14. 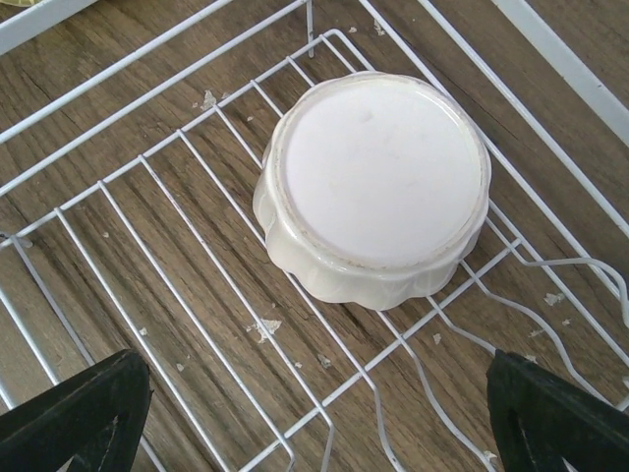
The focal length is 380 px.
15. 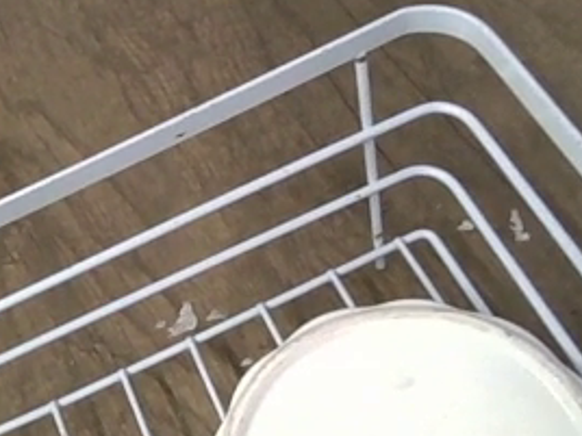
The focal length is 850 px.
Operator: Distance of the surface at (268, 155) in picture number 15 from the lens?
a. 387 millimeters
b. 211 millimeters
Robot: a
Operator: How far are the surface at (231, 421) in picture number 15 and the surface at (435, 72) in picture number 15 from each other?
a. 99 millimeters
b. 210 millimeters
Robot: b
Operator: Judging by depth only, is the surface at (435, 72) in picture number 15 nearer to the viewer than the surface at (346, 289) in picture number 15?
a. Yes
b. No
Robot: b
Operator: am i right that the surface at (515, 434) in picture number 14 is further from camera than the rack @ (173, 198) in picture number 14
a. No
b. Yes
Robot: a
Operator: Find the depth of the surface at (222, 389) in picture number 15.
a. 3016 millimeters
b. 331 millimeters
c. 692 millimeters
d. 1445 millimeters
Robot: b
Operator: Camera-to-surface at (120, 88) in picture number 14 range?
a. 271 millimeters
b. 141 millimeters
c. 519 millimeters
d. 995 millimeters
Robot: a
